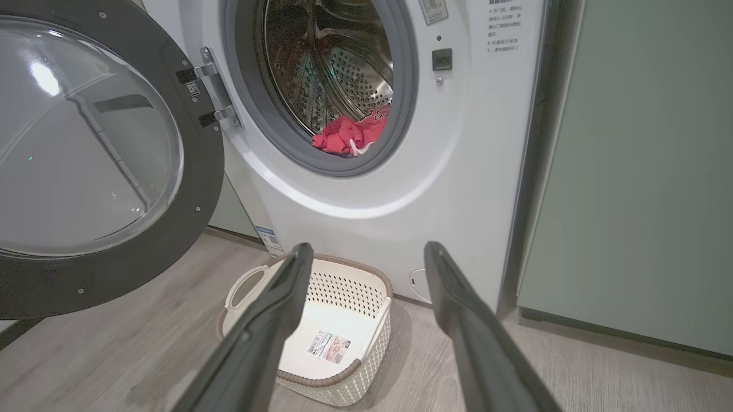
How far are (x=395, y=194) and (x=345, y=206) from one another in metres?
0.124

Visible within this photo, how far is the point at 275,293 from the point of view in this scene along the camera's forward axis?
3.36 inches

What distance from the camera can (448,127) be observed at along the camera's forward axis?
1.231ft

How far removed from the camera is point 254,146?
1.944 feet

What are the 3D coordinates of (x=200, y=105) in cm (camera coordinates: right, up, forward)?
(-30.3, 22.7, 49.8)

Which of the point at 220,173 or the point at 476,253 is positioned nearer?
the point at 476,253

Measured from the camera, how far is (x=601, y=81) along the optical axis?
27.4 cm

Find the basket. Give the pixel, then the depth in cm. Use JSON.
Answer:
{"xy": [337, 380], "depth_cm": 39.9}

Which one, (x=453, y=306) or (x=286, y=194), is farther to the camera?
(x=286, y=194)

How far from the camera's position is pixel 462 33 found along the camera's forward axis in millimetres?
304

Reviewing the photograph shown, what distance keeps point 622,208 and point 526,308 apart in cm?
26.5

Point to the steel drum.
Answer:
(357,76)

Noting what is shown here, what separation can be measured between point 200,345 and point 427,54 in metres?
0.772

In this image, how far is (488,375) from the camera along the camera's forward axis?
0.197 ft

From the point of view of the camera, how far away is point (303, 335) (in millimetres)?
643

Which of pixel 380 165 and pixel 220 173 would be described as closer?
pixel 380 165

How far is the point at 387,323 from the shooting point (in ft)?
1.672

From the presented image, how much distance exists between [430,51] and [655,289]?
1.480 feet

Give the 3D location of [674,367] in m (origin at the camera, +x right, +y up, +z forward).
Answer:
(0.548, -0.245, 0.465)
